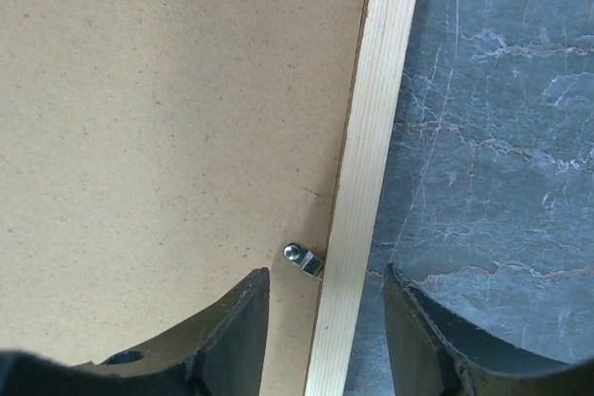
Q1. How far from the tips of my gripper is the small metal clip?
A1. 0.7 inches

